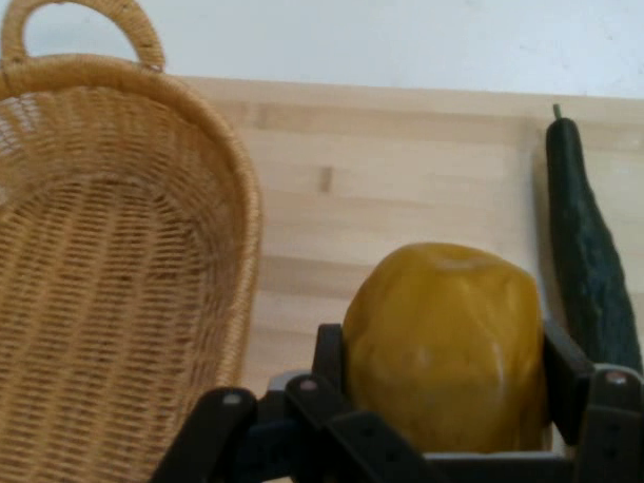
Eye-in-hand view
In camera coordinates, the yellow pepper at (444, 342) has a depth of 14.8 cm.
The cucumber at (590, 265) sits 34.2 cm from the camera.
distance from the yellow pepper at (444, 342) to the basket at (95, 295) is roughly 30.2 cm
The distance between the camera and the basket at (95, 295) comes out to 39.8 cm.
The surface at (570, 424) lies at roughly 14.8 cm from the camera.
A string stretched from the cucumber at (590, 265) to the surface at (585, 343) would measure 4.2 cm.
Relative to the camera, the surface at (427, 37) sits at a depth of 48.5 cm.
